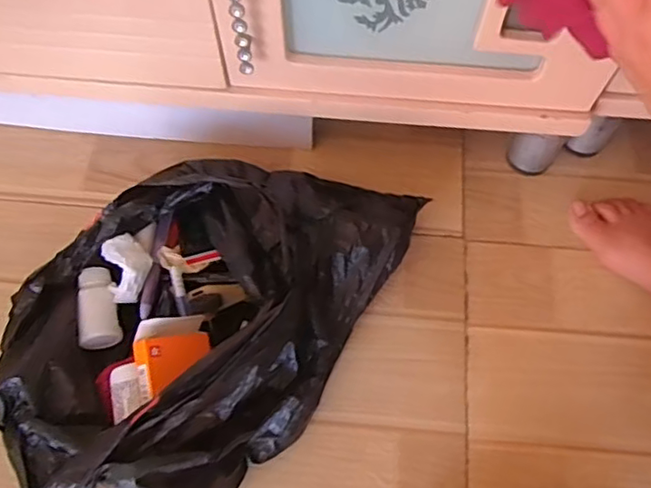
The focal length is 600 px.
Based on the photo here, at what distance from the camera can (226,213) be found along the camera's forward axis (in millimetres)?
517

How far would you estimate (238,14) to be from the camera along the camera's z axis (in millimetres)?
443

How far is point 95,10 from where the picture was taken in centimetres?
47.5

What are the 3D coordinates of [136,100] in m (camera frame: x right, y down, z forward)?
(-0.179, -0.136, 0.571)

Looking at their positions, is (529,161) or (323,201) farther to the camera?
(529,161)

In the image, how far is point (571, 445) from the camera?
1.747 ft

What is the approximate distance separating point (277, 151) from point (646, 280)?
0.380 meters

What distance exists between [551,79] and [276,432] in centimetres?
38.7

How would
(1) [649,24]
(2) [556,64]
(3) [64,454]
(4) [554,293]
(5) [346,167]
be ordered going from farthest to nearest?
(5) [346,167], (4) [554,293], (2) [556,64], (3) [64,454], (1) [649,24]

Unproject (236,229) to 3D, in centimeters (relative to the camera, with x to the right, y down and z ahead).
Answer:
(-7.5, -1.3, 50.8)

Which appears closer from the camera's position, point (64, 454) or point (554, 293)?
point (64, 454)

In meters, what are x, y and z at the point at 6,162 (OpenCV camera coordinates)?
(-0.333, -0.085, 0.632)

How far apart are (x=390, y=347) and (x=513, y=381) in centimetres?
11.6

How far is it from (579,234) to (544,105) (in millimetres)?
135

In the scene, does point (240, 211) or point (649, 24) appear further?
point (240, 211)

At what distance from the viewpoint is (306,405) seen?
0.489m

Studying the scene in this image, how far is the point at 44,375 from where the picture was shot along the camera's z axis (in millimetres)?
479

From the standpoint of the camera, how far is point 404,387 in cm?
54.9

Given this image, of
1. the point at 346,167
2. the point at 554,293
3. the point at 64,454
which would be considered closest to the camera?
the point at 64,454

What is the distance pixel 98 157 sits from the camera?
635 mm

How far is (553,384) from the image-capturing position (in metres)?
0.555

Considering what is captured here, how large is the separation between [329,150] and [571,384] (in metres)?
0.331

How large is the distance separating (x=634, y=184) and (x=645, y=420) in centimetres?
23.8
